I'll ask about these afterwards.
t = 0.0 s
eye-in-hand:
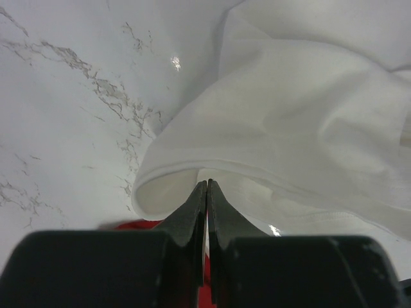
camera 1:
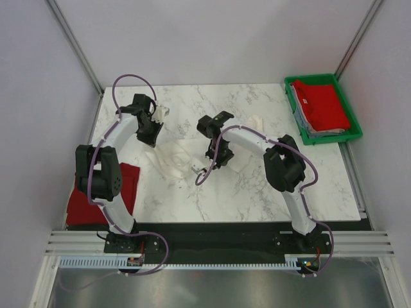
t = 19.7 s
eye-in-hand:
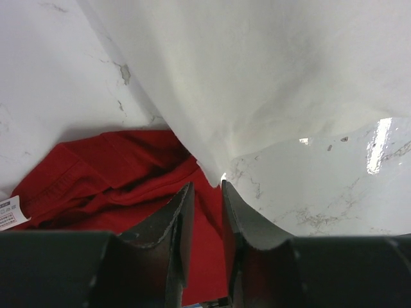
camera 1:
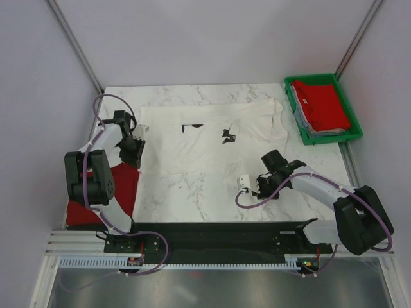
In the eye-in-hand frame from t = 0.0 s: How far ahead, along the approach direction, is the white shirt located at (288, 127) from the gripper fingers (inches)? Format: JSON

{"answer_in": 2.2}

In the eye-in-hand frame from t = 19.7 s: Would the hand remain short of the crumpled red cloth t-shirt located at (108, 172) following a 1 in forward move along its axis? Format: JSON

{"answer": false}

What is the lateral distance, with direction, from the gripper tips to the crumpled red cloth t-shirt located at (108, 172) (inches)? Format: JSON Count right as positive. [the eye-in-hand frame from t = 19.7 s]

{"right_in": -2.5}

